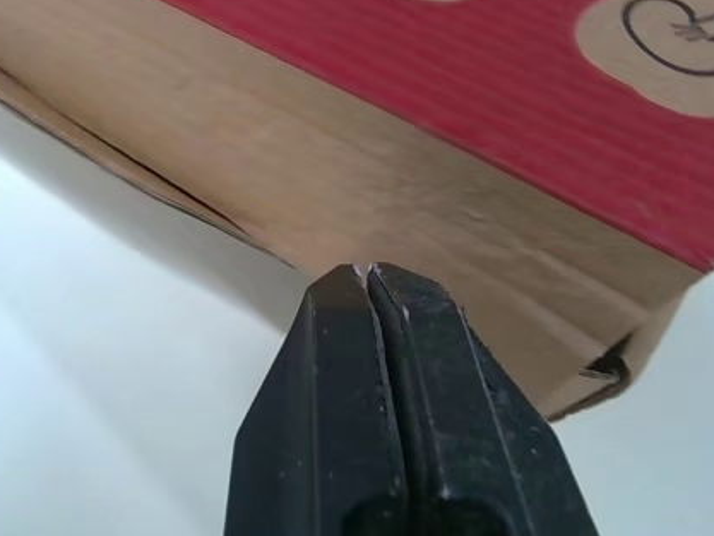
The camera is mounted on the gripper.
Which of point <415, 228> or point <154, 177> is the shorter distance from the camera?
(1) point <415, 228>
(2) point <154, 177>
1
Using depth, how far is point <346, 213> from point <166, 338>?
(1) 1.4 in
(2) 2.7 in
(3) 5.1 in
2
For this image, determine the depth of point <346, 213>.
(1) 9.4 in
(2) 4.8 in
2
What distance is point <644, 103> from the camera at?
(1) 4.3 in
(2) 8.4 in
1
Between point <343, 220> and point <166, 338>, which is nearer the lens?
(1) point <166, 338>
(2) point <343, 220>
2
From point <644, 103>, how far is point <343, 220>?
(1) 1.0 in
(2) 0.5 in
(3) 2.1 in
3
